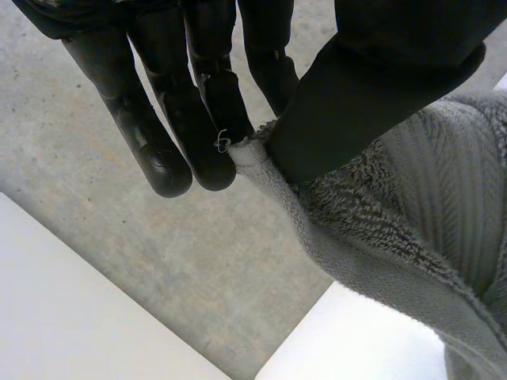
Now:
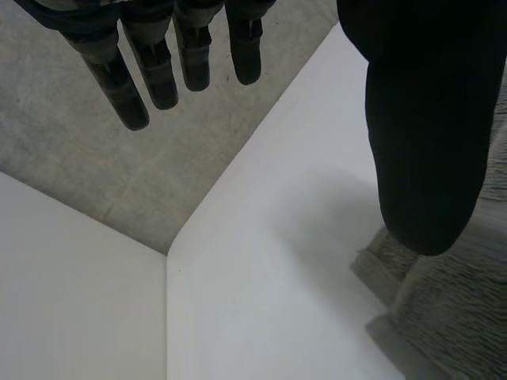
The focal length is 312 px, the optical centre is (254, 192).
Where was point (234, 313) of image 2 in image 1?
out of view
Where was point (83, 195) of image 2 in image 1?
[191, 329]
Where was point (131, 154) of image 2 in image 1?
[232, 299]
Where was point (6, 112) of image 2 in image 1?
[155, 264]
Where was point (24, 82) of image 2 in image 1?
[171, 246]
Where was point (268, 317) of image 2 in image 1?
out of view
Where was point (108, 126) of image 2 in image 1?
[219, 277]
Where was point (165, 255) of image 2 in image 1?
out of view
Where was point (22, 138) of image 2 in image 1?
[160, 283]
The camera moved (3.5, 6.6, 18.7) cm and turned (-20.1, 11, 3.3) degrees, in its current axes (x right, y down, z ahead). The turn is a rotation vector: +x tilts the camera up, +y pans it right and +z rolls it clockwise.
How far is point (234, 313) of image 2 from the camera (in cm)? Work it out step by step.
Match in image 1: out of view, so can't triangulate
Depth by eye ≈ 33.4 cm
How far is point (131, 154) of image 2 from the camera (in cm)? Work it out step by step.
Match in image 1: (232, 299)
Lens distortion: small
With the camera's turn undone = (232, 299) rotated by (20.1, -11, -3.3) degrees = (176, 190)
Shift in x = 176 - 131 = 45 px
Pixels from centre = 176 - 254 = -78 px
Depth = (focal length · move right - pixels from centre · move ahead) / shift = (312 · 3.5 - (-78) · 18.7) / 45 = (1092 - (-1458.6)) / 45 = 2550.6 / 45 = 56.7 cm
